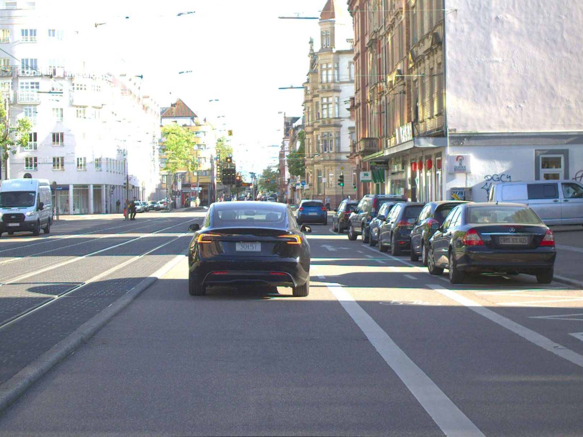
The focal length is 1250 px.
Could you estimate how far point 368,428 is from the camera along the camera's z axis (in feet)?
27.1

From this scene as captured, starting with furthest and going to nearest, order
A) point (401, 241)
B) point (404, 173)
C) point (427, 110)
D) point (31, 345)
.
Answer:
point (404, 173)
point (427, 110)
point (401, 241)
point (31, 345)

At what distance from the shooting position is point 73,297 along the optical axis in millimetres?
17396

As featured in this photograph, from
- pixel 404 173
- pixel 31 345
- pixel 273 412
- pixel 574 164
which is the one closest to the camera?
pixel 273 412

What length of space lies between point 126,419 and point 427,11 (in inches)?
2173

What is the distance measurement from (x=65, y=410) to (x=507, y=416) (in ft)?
10.0

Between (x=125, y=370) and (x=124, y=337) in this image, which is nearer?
(x=125, y=370)

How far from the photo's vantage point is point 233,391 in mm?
9469

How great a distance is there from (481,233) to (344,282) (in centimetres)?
251

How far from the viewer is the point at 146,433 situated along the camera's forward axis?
25.6ft

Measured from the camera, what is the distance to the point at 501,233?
70.5ft

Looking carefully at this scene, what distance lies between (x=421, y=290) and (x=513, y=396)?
35.8 feet

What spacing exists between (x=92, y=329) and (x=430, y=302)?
6329mm

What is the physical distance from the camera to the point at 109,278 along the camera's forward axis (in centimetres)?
2161

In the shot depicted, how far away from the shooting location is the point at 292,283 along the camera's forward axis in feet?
58.8

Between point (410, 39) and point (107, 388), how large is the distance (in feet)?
197

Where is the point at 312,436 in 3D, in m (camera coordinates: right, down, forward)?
(0.13, 1.36, 7.85)

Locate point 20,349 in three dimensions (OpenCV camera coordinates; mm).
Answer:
(-2492, 1201, 11460)

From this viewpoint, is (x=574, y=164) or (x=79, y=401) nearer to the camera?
(x=79, y=401)

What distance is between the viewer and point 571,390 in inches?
387

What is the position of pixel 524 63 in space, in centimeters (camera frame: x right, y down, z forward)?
(983, -649, 5284)

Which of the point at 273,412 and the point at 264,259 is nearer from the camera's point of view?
the point at 273,412

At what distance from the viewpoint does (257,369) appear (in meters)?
10.8
